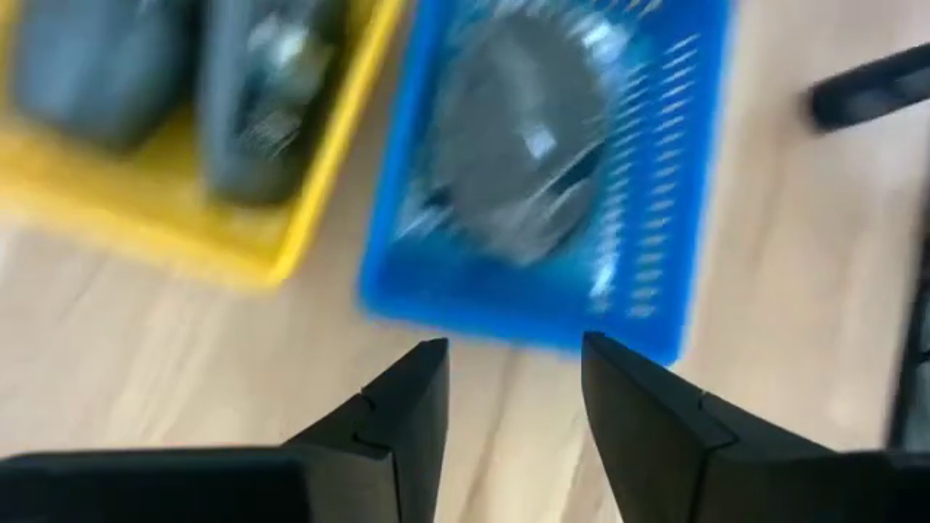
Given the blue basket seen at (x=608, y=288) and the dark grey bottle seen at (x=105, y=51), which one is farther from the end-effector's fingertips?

the dark grey bottle

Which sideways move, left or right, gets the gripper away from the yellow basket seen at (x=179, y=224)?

right

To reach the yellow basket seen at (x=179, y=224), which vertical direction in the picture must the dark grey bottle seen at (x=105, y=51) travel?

down

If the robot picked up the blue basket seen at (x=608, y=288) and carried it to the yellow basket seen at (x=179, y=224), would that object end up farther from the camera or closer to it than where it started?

closer

